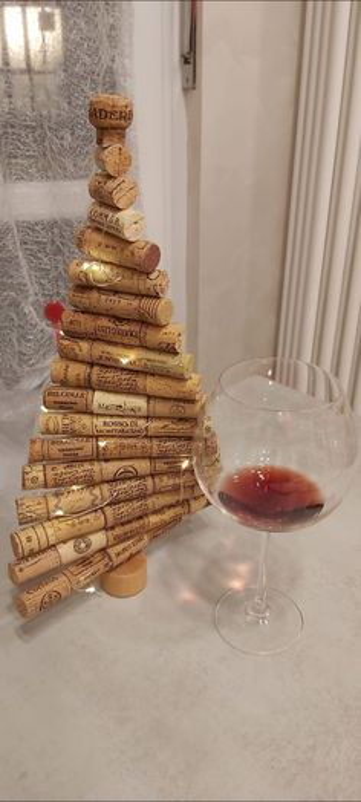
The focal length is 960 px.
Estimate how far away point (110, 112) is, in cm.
71.5
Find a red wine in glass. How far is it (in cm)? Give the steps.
Pixel: (271, 498)
Edge pixels: (219, 492), (323, 504)
Size in pixels = sqrt((323 - 219)**2 + (504 - 492)**2) = 105 px
Actual size ~ 7.9 cm
Distance = focal length * actual size / size in pixels = 960 * 7.9 / 105 = 72.2 cm
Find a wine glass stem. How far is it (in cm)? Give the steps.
Pixel: (260, 585)
Edge pixels: (259, 620), (265, 533)
Size in pixels = sqrt((265 - 259)**2 + (620 - 533)**2) = 87 px
Actual size ~ 6.8 cm
Distance = focal length * actual size / size in pixels = 960 * 6.8 / 87 = 75.0 cm
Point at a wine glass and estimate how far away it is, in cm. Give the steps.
Pixel: (271, 476)
Edge pixels: (256, 651), (283, 360)
Size in pixels = sqrt((283 - 256)**2 + (651 - 360)**2) = 292 px
Actual size ~ 22.7 cm
Distance = focal length * actual size / size in pixels = 960 * 22.7 / 292 = 74.6 cm
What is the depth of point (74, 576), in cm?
73.2
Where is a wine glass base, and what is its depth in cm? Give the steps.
Pixel: (257, 626)
Edge pixels: (216, 617), (302, 628)
Size in pixels = sqrt((302 - 216)**2 + (628 - 617)**2) = 87 px
Actual size ~ 6.6 cm
Distance = focal length * actual size / size in pixels = 960 * 6.6 / 87 = 72.8 cm
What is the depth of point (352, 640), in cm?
71.9
